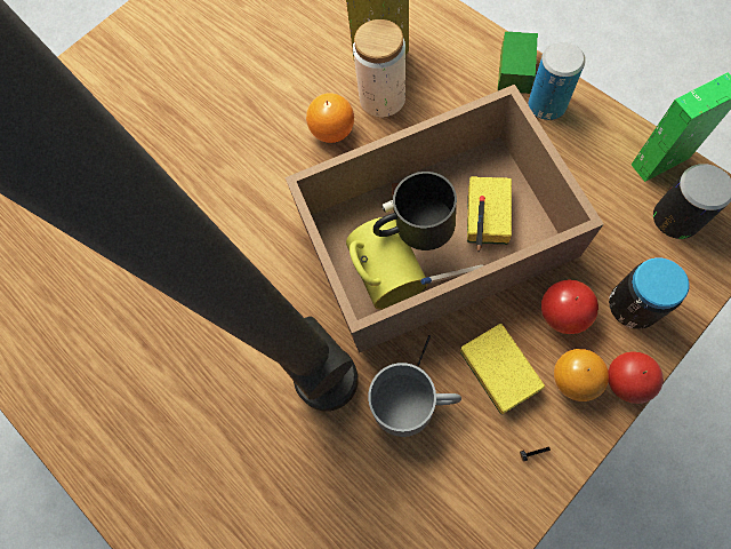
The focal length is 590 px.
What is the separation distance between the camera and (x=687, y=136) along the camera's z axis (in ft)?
2.85

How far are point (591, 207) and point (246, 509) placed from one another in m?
0.65

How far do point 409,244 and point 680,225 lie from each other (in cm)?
41.2

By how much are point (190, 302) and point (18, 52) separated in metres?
0.21

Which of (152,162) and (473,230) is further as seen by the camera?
(473,230)

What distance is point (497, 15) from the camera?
7.313ft

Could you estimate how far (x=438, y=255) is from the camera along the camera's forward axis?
0.95 meters

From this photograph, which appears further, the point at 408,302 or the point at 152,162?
the point at 408,302

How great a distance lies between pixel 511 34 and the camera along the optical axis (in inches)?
40.76

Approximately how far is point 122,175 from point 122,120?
3.045 ft

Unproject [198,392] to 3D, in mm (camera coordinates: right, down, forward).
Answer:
(-254, 180, 903)

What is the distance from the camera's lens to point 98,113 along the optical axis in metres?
0.24

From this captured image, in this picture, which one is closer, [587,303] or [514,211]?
[587,303]

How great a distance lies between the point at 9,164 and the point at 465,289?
2.235 ft

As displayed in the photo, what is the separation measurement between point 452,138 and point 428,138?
0.171 feet

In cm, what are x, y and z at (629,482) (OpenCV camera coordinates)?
(73.1, 57.3, 164.3)

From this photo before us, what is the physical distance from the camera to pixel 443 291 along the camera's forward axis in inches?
31.76

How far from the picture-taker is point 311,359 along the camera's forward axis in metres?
0.65

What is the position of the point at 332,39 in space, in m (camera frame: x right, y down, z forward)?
(-0.061, -0.441, 1.118)

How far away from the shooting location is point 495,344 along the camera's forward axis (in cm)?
86.8

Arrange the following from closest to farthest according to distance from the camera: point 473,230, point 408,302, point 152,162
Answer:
point 152,162, point 408,302, point 473,230

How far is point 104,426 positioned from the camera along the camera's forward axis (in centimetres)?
89.6

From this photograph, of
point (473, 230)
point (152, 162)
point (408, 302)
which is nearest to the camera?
point (152, 162)
